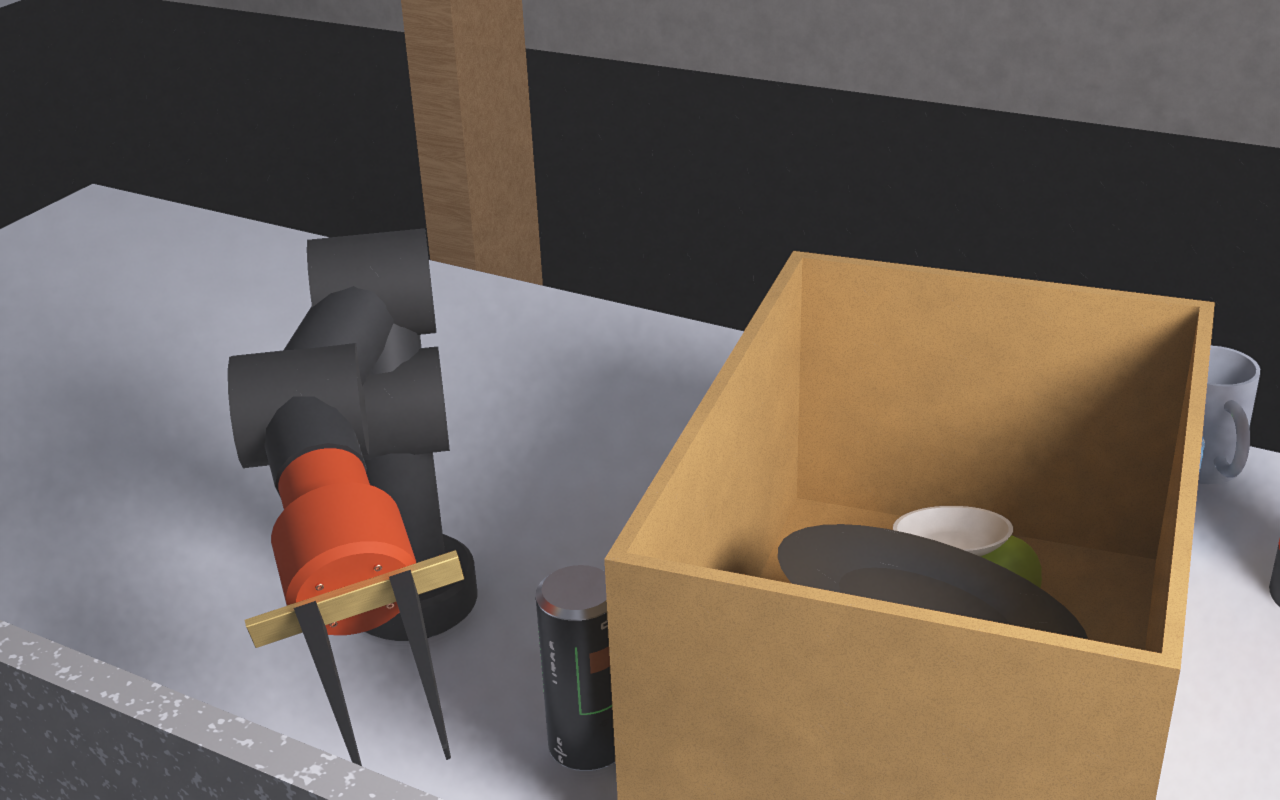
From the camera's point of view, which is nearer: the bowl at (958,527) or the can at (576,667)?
The can
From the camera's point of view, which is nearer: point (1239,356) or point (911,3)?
Point (1239,356)
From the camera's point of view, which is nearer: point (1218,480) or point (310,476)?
Point (310,476)
